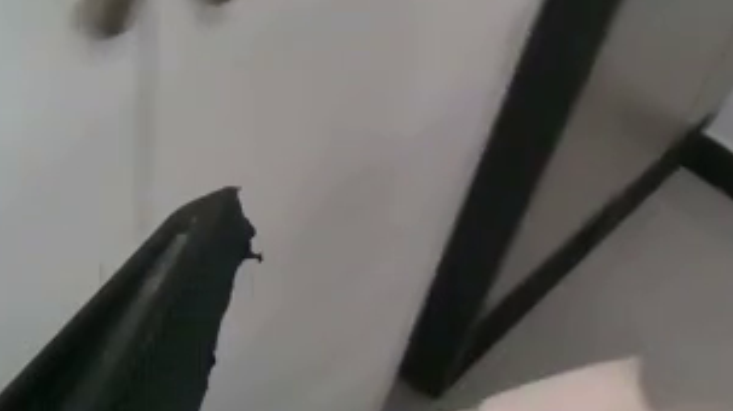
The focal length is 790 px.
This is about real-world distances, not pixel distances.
Q1. Please estimate how far pixel [555, 100] lies from pixel [226, 51]. A rough figure will do.
A1. 32 centimetres

Q2. Next: pixel [56, 37] or pixel [214, 129], which is closer to the camera?
A2. pixel [56, 37]

Q3. Okay, pixel [356, 143] versus pixel [555, 100]: which one's closer to the camera?
A3. pixel [356, 143]

